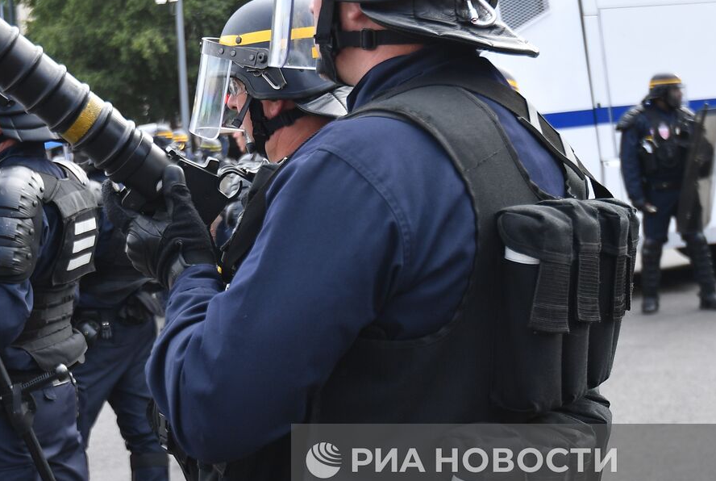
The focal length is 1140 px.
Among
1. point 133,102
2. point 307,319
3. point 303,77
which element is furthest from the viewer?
point 133,102

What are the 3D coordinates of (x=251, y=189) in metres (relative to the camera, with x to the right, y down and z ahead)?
(-0.20, -0.10, 2.13)

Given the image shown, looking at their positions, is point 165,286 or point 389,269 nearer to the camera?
point 389,269

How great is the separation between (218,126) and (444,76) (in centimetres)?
118

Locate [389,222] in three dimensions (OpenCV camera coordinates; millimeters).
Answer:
(44, -26, 1621)

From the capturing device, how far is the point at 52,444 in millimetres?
3649

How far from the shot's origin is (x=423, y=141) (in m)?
1.70

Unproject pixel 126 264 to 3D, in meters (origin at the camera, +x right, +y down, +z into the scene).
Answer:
(-0.99, 0.10, 4.79)

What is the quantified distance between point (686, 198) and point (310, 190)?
8.52 metres

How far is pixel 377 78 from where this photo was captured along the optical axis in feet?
6.18

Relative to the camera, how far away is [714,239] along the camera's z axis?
1149 cm

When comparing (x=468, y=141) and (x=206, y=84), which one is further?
(x=206, y=84)

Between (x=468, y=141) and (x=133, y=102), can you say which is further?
(x=133, y=102)

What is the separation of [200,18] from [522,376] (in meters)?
26.4

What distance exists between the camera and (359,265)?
1.60m

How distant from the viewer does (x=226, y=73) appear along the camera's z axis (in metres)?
3.00

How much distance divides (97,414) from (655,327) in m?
5.73

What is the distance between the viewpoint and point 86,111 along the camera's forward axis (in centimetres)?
235

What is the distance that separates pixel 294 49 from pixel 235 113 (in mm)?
800

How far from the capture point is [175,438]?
1808 mm

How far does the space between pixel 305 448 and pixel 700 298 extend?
8.81m

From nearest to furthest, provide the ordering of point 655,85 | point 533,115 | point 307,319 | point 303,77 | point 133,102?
1. point 307,319
2. point 533,115
3. point 303,77
4. point 655,85
5. point 133,102

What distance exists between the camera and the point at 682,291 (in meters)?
11.3
